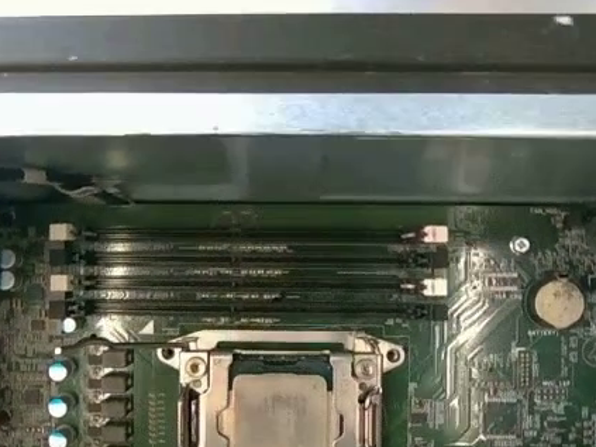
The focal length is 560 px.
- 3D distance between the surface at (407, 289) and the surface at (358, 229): 32 mm
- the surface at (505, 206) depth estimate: 244 mm
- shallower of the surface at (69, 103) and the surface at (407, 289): The surface at (69, 103)
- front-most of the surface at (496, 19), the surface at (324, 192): The surface at (496, 19)
